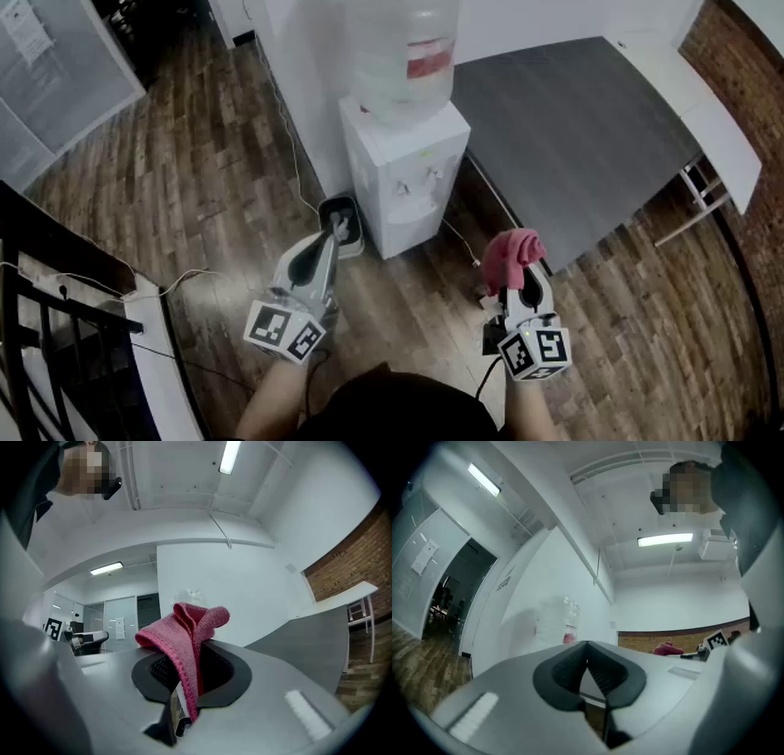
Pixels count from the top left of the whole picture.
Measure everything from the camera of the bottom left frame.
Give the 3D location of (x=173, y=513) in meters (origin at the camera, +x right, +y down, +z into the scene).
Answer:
(-0.401, -1.466, 1.315)

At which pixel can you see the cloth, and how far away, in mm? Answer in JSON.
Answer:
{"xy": [188, 629], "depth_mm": 94}

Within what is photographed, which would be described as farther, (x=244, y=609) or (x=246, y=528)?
(x=246, y=528)

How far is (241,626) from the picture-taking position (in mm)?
930

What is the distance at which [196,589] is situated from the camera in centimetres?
92.1

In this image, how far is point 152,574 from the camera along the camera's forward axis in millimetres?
2886

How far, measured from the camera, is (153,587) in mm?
2752

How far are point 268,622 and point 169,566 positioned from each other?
4.732 ft

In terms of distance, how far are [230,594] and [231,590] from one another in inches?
1.83

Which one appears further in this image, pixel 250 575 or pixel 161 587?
pixel 250 575

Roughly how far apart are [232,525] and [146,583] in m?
2.817

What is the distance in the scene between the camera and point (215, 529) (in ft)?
4.269

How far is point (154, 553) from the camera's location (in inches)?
45.65

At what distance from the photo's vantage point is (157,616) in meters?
2.515

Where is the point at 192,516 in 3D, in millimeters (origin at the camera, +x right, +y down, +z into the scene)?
(-47, -1380, 1350)

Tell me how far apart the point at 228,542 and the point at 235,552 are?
188 millimetres

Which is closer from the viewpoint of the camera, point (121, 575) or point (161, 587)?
point (161, 587)

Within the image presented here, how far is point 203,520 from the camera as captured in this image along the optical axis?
135.5 cm
